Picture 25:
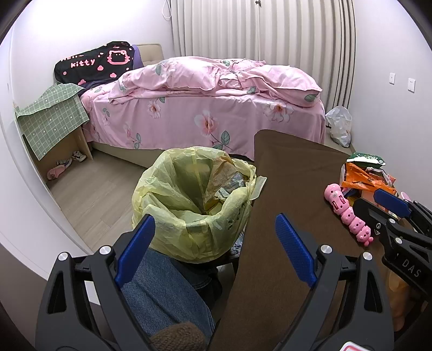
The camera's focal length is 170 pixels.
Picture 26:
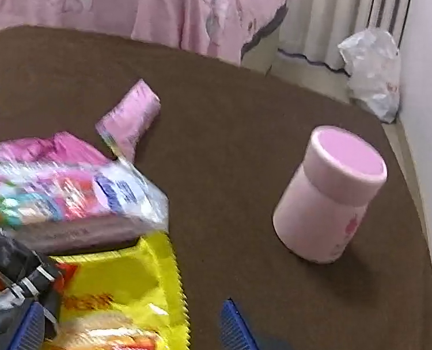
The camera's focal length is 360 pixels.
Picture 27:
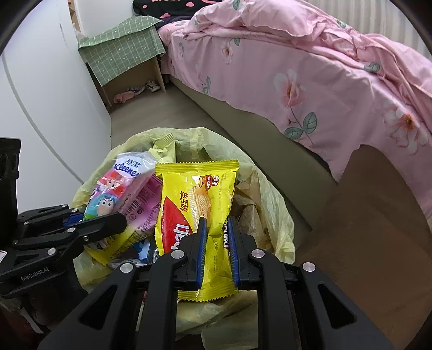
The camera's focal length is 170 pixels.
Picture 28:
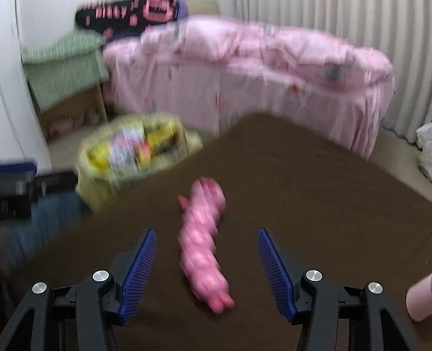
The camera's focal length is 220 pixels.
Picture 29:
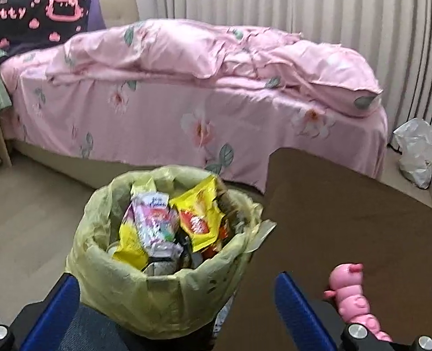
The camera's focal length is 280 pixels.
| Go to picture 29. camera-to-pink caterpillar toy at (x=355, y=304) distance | 227 millimetres. |
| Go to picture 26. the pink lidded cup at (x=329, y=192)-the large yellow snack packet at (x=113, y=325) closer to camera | The large yellow snack packet. |
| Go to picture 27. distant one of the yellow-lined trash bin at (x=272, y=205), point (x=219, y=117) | Point (x=219, y=117). |
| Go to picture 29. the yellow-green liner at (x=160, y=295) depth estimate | 278 millimetres. |
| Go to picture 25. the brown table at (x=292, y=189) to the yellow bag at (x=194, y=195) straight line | 254 millimetres. |
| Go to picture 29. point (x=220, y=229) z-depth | 360 millimetres. |
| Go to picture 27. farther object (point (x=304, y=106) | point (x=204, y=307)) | Point (x=304, y=106). |
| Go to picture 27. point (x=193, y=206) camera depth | 136 millimetres. |
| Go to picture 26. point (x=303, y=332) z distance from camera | 170 millimetres. |
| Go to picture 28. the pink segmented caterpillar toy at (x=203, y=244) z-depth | 211 millimetres. |
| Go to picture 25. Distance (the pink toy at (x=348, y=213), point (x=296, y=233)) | 243 millimetres. |
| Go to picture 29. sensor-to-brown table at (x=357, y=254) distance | 321 millimetres. |
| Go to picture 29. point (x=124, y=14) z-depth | 2098 millimetres. |
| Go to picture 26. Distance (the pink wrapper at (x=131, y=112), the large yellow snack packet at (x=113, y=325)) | 168 millimetres. |
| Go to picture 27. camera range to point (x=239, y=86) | 543 millimetres. |
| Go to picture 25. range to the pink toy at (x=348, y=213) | 226 millimetres. |
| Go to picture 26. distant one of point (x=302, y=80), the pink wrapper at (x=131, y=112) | Point (x=302, y=80). |
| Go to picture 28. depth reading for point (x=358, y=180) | 338 millimetres. |
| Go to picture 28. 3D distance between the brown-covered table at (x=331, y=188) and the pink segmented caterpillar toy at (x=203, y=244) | 229 millimetres. |
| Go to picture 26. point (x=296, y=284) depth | 195 millimetres. |
